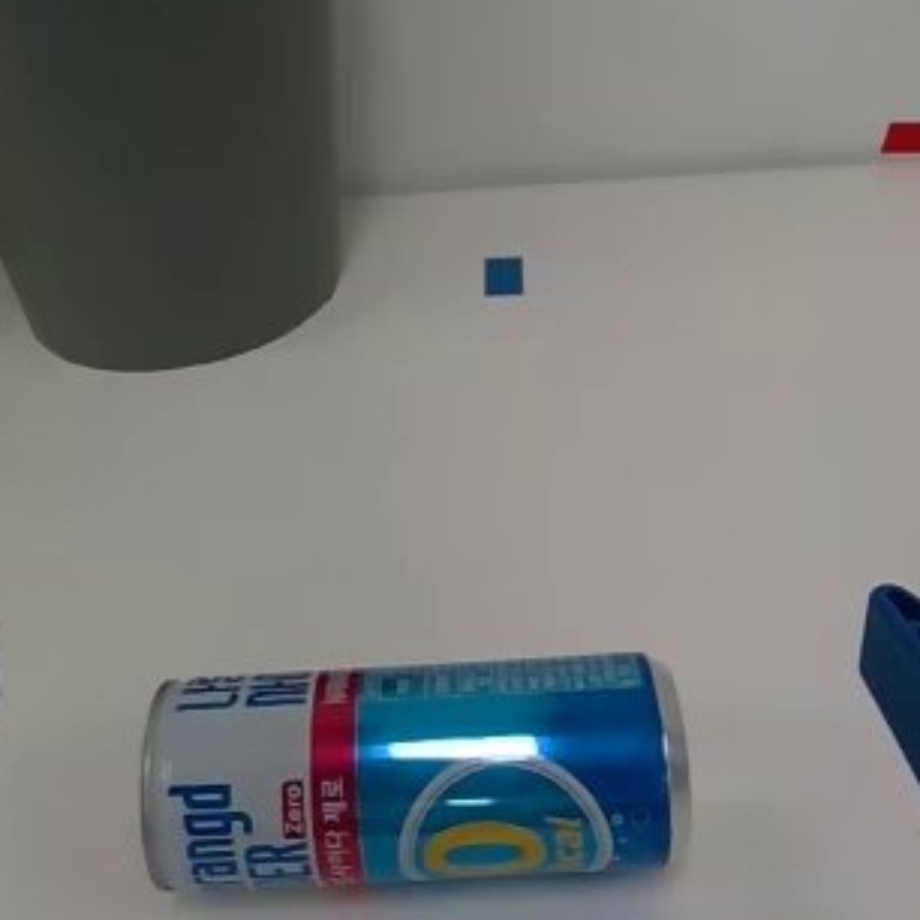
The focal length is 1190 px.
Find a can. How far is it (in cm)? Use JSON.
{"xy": [416, 774], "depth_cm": 28.6}
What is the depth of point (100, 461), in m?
0.47
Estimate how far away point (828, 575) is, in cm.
39.2
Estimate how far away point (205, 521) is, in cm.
43.9
